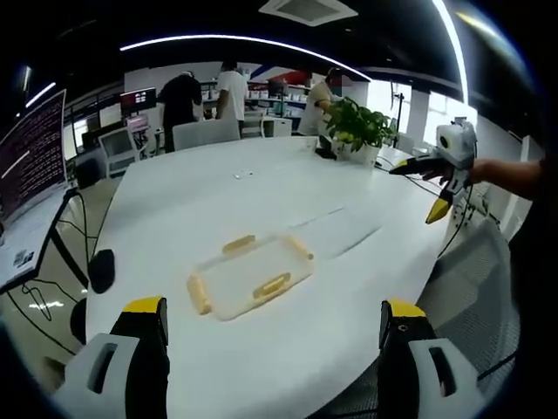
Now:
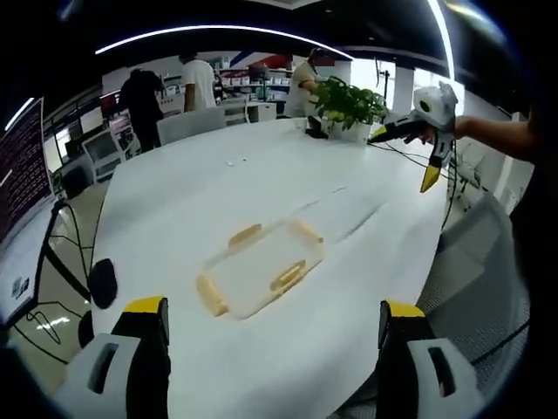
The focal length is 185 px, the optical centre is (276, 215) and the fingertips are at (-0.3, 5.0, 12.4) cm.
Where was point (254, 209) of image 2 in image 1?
[252, 221]
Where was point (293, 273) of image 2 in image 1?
[277, 284]
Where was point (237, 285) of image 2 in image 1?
[224, 289]
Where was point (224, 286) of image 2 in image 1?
[212, 288]
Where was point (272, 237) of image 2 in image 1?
[264, 250]
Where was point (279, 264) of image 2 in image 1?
[265, 275]
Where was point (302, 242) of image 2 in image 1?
[293, 256]
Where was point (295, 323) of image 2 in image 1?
[273, 331]
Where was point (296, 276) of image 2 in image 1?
[279, 287]
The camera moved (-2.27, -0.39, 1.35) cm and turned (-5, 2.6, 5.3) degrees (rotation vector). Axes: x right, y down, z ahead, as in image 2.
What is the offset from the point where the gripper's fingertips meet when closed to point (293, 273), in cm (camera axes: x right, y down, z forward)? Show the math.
Match in image 1: (277, 284)
Lens distortion: small
Without the rotation = (277, 284) rotated by (5, -2.6, -5.3) degrees = (274, 266)
Disparity in x = 274 − 293 = -19 px
Pixels from centre = 274 − 276 = -2 px
Depth = (focal length × move right − pixels from centre × move ahead) / disparity = (185 × (-2.27) − (-2) × 1.35) / (-19) = (-419.95 − (-2.7)) / (-19) = -417.25 / (-19) = 22.0 cm
Right of the camera ≈ 2.1 cm
Down from the camera ≈ 7.1 cm
Offset = (right, down, depth) − fingertips = (2.1, 7.1, 22.0) − (-0.3, 5.0, 12.4) = (2.4, 2.1, 9.6) cm
Between the fingers? no
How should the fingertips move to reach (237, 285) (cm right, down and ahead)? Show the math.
Match in image 1: (224, 289)
Lens distortion: too large to triangulate
Depth ≈ 24.1 cm
Right of the camera ≈ -5.4 cm
Down from the camera ≈ 9.7 cm
Offset = (right, down, depth) − fingertips = (-5.4, 9.7, 24.1) − (-0.3, 5.0, 12.4) = (-5.1, 4.7, 11.7) cm
Between the fingers? no
